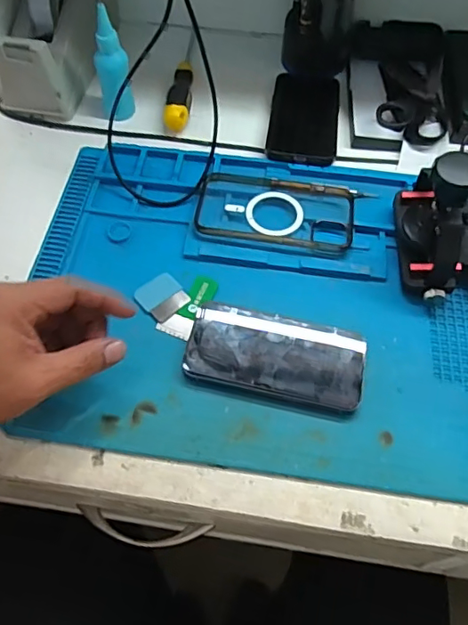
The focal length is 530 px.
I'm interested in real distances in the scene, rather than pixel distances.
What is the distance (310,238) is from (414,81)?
28.1 cm

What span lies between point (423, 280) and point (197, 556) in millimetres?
768

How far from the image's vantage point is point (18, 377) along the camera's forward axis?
1.110 ft

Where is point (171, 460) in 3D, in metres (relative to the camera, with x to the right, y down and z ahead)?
(-0.049, 0.115, 0.411)

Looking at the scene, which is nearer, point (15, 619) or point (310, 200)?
point (310, 200)

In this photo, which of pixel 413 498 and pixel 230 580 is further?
pixel 230 580

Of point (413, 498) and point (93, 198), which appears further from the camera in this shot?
point (93, 198)

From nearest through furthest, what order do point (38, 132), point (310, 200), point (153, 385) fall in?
point (153, 385) → point (310, 200) → point (38, 132)

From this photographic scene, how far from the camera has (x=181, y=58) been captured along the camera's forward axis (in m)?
0.621

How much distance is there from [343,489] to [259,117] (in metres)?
0.426

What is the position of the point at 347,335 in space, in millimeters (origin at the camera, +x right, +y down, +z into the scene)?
(96, 19, 450)

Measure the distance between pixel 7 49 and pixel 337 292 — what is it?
16.52 inches

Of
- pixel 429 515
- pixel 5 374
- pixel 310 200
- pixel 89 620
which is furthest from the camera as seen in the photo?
pixel 89 620

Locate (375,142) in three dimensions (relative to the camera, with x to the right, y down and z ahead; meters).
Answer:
(0.155, -0.187, 0.574)

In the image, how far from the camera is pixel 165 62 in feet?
2.026

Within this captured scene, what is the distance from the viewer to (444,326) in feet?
1.546

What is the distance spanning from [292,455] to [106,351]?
0.536 ft

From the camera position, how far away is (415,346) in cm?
46.0

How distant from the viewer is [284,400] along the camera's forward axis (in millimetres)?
426

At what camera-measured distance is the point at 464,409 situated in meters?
0.434

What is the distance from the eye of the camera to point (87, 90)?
618 mm

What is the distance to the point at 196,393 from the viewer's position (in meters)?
0.433

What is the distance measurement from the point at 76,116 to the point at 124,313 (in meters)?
0.321
